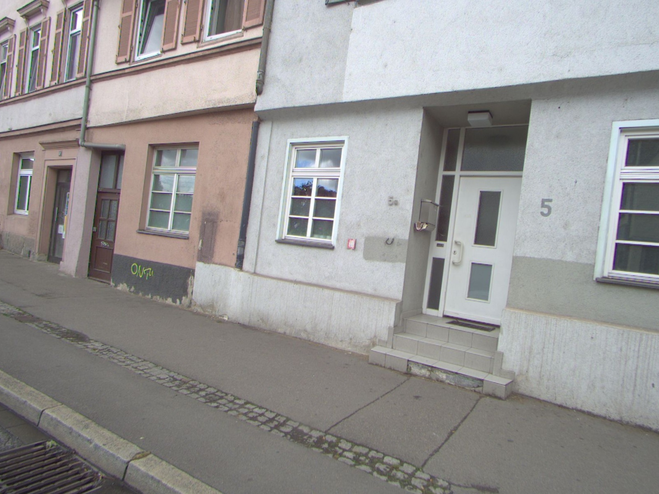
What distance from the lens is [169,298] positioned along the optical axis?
26.7ft

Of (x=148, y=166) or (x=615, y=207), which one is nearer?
(x=615, y=207)

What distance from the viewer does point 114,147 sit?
9.24 meters

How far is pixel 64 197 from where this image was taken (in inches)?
460

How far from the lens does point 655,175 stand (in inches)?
168

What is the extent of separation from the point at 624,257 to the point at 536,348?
1.31 m

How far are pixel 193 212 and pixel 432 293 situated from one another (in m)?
4.73

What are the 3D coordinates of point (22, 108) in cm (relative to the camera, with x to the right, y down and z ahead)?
(-928, -404, 1260)

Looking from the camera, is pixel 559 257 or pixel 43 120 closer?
pixel 559 257

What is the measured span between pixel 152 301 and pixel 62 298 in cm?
150

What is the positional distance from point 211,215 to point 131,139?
3.14m

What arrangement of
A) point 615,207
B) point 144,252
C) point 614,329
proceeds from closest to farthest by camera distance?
point 614,329 < point 615,207 < point 144,252

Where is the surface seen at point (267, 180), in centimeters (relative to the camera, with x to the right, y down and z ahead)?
(-108, -110, 713)

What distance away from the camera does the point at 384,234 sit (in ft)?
19.1

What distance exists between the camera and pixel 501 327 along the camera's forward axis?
573cm

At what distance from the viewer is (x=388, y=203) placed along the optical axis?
19.1ft

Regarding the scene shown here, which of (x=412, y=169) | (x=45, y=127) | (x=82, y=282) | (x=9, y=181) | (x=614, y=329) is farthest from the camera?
(x=9, y=181)

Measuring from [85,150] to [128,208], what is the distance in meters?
2.36

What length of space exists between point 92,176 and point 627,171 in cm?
1061

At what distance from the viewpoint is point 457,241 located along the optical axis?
6.11m

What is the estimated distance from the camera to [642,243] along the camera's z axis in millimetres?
4284

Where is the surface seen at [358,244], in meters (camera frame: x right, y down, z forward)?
(0.44, -0.04, 6.06)

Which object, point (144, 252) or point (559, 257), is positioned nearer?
point (559, 257)
